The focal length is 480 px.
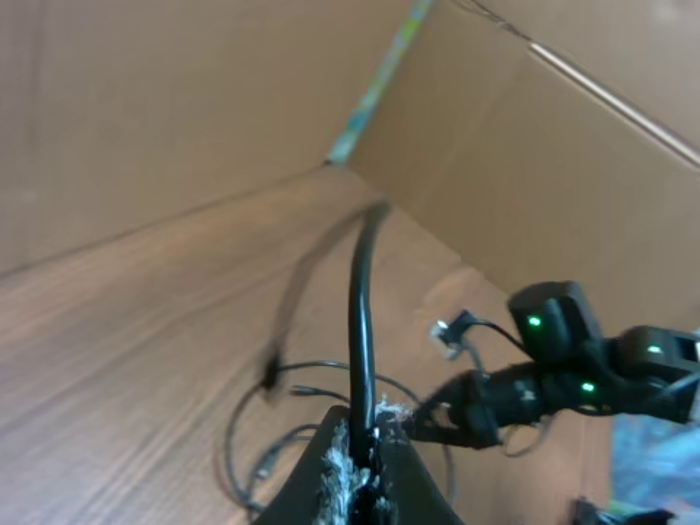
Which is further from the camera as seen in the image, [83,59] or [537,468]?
[537,468]

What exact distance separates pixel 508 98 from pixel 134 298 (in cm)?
77.6

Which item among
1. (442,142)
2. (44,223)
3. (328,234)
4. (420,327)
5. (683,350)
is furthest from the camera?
(442,142)

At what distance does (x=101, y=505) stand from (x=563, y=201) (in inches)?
36.03

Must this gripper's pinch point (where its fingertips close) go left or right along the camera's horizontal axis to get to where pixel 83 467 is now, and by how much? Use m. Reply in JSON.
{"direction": "left", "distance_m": 0.255}

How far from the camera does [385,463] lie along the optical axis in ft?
0.231

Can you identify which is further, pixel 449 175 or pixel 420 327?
pixel 449 175

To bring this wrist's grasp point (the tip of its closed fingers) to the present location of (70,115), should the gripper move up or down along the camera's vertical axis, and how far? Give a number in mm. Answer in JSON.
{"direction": "up", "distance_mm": 185}

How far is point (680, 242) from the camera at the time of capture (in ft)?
2.880

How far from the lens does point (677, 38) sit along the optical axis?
0.772m

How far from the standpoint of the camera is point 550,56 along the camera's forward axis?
0.877 meters

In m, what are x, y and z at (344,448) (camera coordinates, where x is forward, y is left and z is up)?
(0.076, 0.001, -0.030)

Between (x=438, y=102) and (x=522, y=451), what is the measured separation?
0.707m

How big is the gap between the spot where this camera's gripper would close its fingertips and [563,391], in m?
0.413

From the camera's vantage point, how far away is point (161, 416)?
52.3cm

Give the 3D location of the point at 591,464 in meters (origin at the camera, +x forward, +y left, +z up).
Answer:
(0.787, -0.413, -0.345)

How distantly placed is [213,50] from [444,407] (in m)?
0.503

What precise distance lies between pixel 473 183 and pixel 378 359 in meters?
0.500

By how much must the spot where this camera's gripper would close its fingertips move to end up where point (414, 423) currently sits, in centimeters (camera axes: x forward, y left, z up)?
(41.4, -6.8, -14.0)

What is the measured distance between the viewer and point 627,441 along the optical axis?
3.535 ft

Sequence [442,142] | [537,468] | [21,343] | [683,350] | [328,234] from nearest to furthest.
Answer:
1. [683,350]
2. [21,343]
3. [537,468]
4. [328,234]
5. [442,142]

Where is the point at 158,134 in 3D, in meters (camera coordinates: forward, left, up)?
(0.616, 0.245, 0.164)

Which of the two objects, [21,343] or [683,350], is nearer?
[683,350]

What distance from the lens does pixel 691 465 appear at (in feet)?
3.368

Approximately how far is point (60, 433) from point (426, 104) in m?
0.883

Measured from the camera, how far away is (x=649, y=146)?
0.848 m

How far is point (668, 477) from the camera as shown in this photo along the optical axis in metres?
1.061
